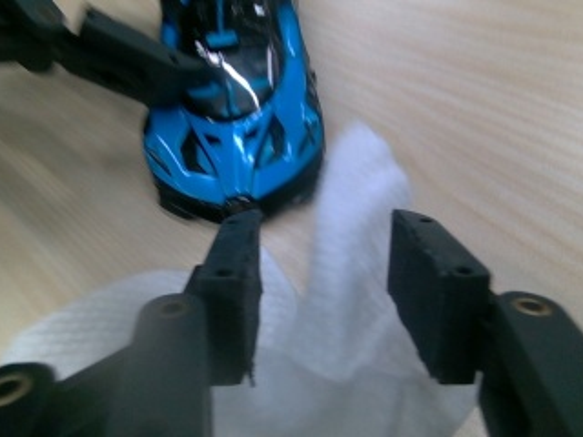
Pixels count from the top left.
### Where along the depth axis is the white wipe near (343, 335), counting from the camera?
It's about 12.4 cm away.

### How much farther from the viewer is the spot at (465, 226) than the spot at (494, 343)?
My estimate is 7.4 cm.

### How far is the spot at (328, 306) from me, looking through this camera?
Estimated at 12.8 cm.

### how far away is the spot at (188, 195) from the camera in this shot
That's 14.1 cm.

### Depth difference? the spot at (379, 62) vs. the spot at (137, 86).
Approximately 4.5 cm.

